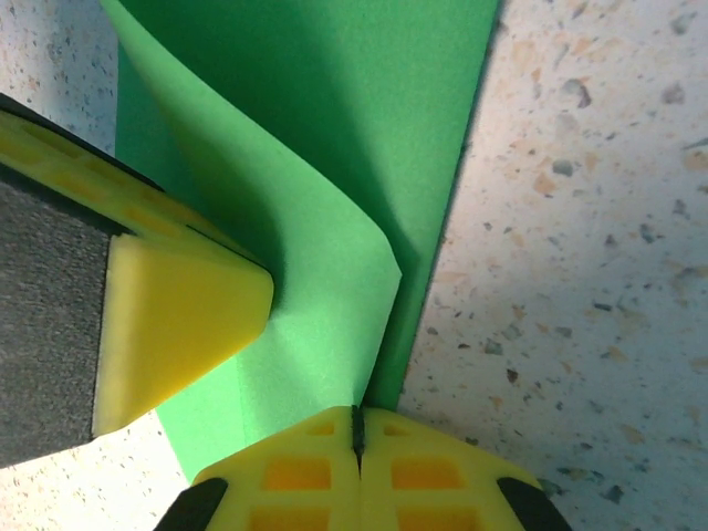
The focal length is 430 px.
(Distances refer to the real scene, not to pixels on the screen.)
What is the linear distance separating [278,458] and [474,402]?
3.6 centimetres

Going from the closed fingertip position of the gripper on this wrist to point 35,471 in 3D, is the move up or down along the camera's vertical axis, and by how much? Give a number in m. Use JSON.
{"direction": "down", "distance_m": 0.063}

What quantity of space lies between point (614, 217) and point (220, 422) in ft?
0.344

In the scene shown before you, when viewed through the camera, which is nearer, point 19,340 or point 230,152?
point 19,340

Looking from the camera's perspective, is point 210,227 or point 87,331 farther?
point 210,227

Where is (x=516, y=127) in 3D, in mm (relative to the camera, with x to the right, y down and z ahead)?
(25, -22, 67)

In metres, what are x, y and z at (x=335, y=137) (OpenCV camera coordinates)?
(-0.004, -0.025, 0.083)

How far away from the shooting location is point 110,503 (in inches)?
6.71

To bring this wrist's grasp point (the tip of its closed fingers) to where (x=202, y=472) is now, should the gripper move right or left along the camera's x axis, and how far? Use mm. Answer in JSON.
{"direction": "left", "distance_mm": 24}

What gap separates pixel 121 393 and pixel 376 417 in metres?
0.045

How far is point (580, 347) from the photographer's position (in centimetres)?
6.8

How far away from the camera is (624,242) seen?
0.062 metres

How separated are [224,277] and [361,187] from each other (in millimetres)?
30

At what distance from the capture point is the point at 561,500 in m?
0.075

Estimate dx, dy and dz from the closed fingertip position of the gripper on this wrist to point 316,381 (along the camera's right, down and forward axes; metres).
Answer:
(-0.010, -0.010, 0.002)

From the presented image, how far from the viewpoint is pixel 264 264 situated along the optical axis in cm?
9.6

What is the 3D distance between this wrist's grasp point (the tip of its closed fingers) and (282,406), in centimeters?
2.1

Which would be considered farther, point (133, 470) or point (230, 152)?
point (133, 470)

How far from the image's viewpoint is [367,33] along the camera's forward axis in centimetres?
7.6

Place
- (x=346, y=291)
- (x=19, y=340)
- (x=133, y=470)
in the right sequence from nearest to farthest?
(x=19, y=340)
(x=346, y=291)
(x=133, y=470)

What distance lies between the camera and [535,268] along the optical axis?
0.070 metres

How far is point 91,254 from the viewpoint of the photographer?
0.061 metres

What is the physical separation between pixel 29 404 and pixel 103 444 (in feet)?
0.391

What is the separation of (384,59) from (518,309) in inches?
1.92

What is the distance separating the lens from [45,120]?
0.093 meters

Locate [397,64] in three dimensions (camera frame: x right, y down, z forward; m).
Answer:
(0.007, -0.035, 0.074)

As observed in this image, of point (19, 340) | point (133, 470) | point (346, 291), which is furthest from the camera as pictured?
point (133, 470)
